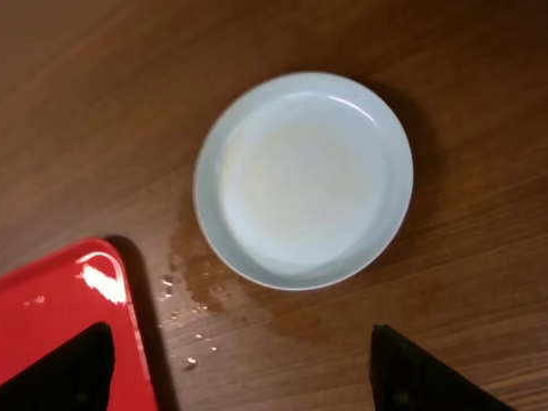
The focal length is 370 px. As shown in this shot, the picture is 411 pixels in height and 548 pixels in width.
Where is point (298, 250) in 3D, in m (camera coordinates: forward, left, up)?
(0.324, -0.020, -0.039)

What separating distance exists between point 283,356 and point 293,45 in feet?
0.931

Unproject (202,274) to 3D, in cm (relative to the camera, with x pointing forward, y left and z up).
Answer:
(35.0, 6.9, -6.6)

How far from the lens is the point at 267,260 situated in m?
0.329

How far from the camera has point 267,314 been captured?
12.86 inches

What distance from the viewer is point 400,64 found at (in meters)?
0.322

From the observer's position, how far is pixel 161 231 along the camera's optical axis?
1.210 ft

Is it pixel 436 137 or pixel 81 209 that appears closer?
pixel 436 137

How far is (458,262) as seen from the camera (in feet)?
0.953

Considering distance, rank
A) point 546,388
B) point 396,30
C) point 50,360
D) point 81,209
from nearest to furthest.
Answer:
point 50,360 < point 546,388 < point 396,30 < point 81,209

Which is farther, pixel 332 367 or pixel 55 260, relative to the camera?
pixel 55 260

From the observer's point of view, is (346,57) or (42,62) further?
(42,62)

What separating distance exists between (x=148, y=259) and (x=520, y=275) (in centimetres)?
31.6

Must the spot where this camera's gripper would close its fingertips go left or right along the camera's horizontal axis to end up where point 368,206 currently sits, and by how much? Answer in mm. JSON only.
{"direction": "right", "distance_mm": 85}

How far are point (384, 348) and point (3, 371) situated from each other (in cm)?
49.6

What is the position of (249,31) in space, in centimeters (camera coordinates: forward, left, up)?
(36.9, 2.5, 17.5)

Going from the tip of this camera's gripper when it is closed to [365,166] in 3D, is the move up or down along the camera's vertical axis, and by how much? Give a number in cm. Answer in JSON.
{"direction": "up", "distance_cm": 6.7}

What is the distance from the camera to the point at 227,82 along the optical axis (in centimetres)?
36.9

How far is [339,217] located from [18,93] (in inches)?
17.67

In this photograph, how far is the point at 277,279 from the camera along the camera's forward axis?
317 mm

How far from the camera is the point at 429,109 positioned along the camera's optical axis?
1.020 feet

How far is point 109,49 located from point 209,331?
1.123ft

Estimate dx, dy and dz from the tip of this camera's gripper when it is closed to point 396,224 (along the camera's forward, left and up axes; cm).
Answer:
(19.8, -10.2, 2.0)

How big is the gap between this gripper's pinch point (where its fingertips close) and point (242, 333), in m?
0.251

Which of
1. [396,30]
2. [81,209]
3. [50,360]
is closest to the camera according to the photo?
[50,360]

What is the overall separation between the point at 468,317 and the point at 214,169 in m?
0.240

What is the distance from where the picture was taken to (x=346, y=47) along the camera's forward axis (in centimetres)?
33.8
